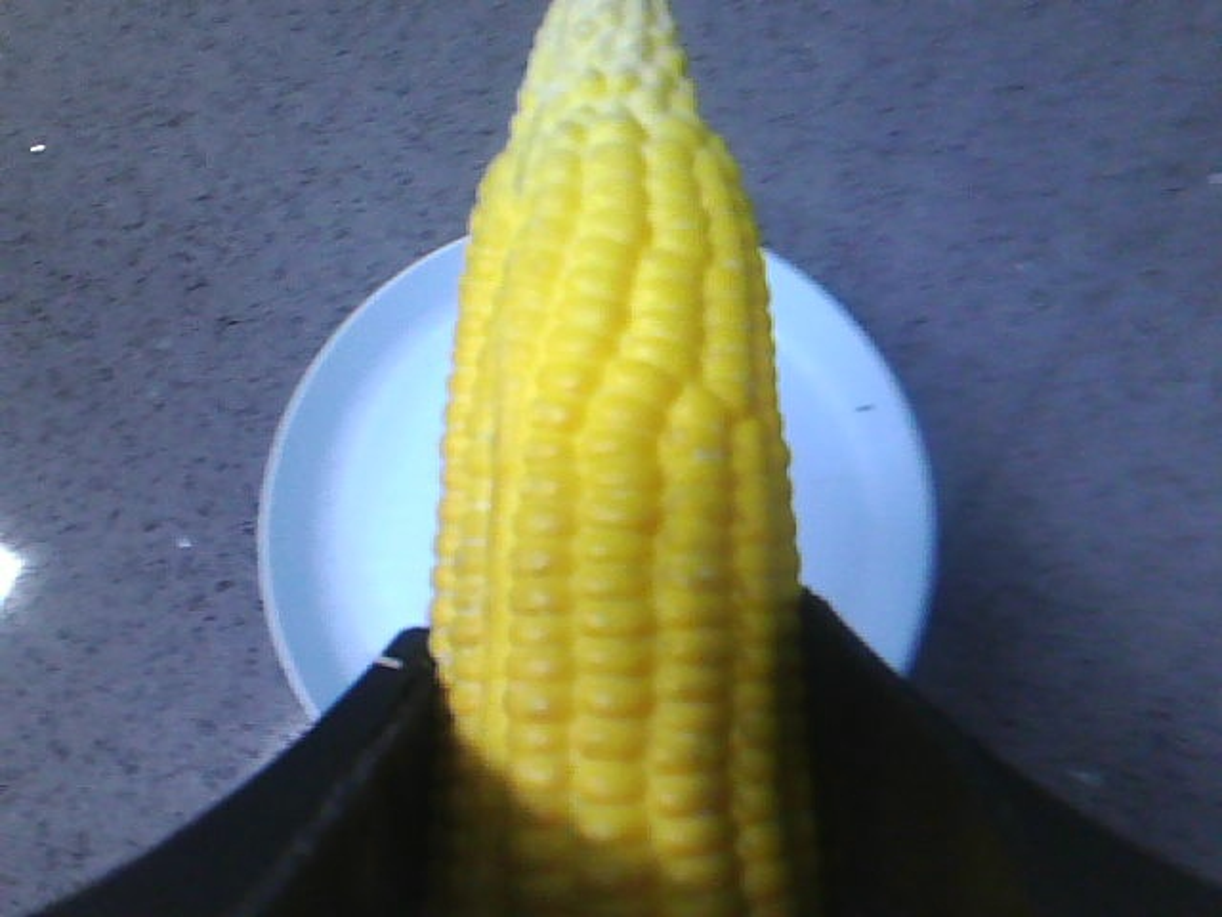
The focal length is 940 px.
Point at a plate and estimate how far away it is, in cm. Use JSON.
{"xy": [354, 467], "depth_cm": 28.9}
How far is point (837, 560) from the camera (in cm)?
25.5
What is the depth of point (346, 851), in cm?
7.6
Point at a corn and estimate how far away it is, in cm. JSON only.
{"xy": [613, 639], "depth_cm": 8.8}
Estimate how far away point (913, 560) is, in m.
0.24
